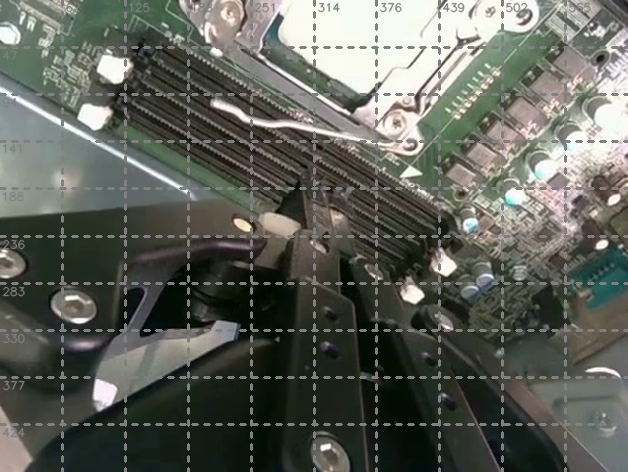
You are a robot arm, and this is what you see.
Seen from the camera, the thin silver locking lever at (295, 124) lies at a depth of 19.0 cm.
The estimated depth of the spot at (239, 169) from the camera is 20.3 cm.
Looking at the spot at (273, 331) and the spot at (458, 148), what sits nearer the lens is the spot at (273, 331).
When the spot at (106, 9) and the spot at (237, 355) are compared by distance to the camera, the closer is the spot at (237, 355).
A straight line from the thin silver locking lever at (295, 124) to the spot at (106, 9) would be 7.7 cm long.
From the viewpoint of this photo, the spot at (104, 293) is 7.2 cm away.
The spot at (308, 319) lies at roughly 8.7 cm from the camera.
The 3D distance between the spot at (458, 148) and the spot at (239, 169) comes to 8.5 cm.
